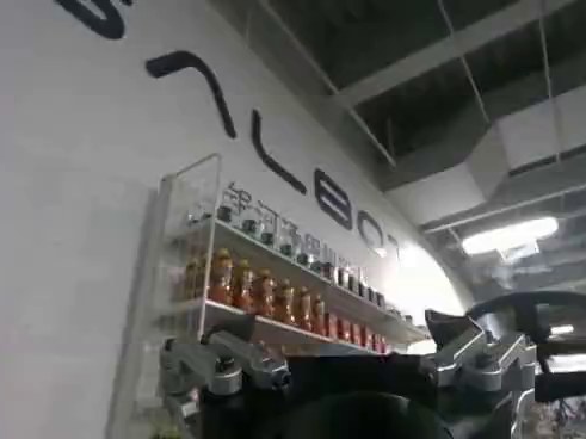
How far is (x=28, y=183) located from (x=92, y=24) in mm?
779

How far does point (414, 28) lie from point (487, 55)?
66.0 cm

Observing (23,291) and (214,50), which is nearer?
(23,291)

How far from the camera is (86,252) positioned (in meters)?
1.284

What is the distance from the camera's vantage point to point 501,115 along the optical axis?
3140 millimetres

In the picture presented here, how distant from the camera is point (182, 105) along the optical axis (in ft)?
6.204

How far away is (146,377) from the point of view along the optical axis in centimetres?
124.1

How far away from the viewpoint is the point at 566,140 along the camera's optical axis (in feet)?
10.541

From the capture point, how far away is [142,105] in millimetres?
1690

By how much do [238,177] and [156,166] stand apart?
18.79 inches

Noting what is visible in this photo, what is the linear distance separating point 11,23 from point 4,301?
0.905 meters

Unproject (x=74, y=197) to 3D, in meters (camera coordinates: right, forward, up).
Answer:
(-0.695, 1.316, 0.070)

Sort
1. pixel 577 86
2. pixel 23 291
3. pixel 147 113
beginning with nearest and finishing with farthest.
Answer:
pixel 23 291 < pixel 147 113 < pixel 577 86

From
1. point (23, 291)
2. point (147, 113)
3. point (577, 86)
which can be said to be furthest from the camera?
point (577, 86)

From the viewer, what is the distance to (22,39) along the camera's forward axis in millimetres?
1366

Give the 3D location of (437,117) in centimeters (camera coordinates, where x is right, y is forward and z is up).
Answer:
(135.1, 360.8, 95.2)

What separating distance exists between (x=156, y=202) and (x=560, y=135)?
10.836 feet

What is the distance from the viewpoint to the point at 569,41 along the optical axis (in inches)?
109.03

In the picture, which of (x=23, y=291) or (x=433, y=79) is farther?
(x=433, y=79)

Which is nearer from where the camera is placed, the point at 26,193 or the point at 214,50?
the point at 26,193

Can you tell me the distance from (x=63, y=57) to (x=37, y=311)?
2.954 feet

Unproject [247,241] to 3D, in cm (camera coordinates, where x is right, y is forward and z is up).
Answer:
(-16.6, 149.2, -8.3)

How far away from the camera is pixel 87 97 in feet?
4.895
